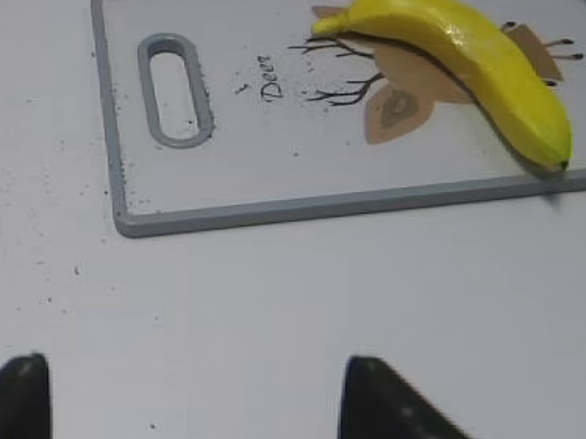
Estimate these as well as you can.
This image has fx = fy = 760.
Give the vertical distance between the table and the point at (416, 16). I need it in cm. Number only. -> 3.7
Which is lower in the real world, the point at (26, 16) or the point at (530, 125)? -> point at (26, 16)
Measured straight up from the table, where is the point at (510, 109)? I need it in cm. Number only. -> 3.4
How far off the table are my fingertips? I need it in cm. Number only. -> 22.8
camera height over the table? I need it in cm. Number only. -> 34.1
